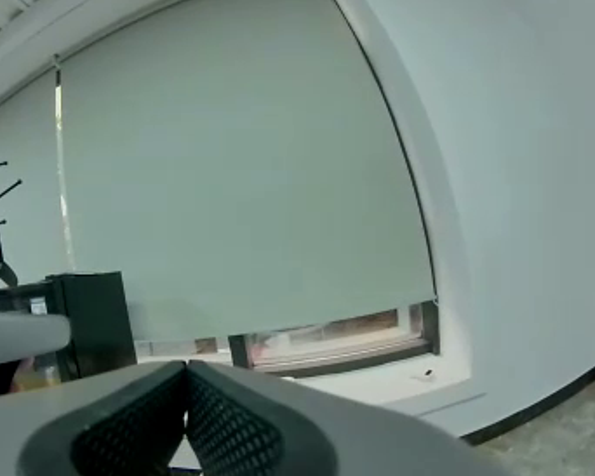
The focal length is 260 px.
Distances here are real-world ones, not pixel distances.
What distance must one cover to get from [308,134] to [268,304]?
0.757 m

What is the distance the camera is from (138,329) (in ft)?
3.525

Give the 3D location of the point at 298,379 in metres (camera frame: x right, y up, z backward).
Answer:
(0.037, -0.667, -1.207)

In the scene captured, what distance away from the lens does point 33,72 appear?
1.035m

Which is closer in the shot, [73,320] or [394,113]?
[73,320]

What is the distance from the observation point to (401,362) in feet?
4.064

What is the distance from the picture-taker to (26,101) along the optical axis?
41.13 inches

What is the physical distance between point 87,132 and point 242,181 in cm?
95.7

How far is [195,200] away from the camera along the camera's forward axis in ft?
3.645

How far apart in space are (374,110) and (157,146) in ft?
3.373

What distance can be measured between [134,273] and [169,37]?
1326 mm

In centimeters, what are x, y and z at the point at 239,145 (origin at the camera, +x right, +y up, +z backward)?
(-24.2, 42.0, -113.1)

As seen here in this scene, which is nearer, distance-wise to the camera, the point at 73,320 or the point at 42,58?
the point at 73,320

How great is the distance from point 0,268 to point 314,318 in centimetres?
135.8

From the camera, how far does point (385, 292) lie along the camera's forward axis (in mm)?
1154

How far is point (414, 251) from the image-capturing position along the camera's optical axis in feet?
3.832

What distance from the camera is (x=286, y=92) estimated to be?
1.154 metres

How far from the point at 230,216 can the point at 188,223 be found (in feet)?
0.644

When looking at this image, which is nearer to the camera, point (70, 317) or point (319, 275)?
point (70, 317)

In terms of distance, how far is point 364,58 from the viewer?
1.187 m

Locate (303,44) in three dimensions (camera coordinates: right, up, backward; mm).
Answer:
(94, 937, -1169)
